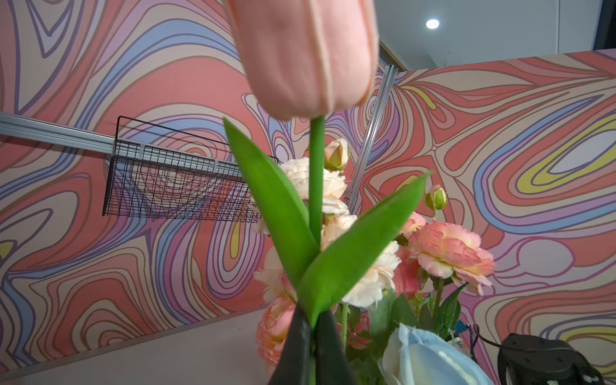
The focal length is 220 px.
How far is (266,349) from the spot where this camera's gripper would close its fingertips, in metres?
0.102

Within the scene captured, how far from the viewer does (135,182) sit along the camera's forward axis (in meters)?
0.489

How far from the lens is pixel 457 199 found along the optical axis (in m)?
0.648

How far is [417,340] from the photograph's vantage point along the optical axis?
143mm

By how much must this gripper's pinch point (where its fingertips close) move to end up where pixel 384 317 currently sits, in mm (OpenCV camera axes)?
(70, 61, 104)

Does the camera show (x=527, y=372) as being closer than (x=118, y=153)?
Yes

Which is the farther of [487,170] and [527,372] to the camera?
[487,170]

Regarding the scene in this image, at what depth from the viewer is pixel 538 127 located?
1.760ft

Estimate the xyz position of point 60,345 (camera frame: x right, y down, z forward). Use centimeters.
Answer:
(-54.6, 32.2, 47.2)

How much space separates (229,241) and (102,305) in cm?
30.8

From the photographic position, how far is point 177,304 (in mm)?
615

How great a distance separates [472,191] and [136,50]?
0.885 m

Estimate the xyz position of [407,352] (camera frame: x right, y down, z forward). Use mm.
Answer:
(63, 97, 137)

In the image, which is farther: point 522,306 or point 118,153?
point 522,306

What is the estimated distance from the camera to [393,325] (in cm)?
20.1

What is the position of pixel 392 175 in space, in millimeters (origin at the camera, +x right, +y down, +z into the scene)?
(316, -47, 820)

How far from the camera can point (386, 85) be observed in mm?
864

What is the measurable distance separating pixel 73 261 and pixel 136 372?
0.264 metres

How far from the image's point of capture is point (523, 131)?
0.556 m

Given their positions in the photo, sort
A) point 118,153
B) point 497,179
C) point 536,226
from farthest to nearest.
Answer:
point 497,179 → point 536,226 → point 118,153

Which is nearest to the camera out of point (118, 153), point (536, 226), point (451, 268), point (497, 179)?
point (451, 268)

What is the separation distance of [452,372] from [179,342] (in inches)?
26.64

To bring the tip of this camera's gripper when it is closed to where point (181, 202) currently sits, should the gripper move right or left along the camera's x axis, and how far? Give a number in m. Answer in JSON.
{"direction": "left", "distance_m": 0.332}

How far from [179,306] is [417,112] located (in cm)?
97.0

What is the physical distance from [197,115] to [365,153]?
0.635 meters

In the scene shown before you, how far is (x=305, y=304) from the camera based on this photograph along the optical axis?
86mm

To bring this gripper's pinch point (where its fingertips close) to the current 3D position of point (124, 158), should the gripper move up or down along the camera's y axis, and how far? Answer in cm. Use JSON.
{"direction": "up", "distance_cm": 10.9}
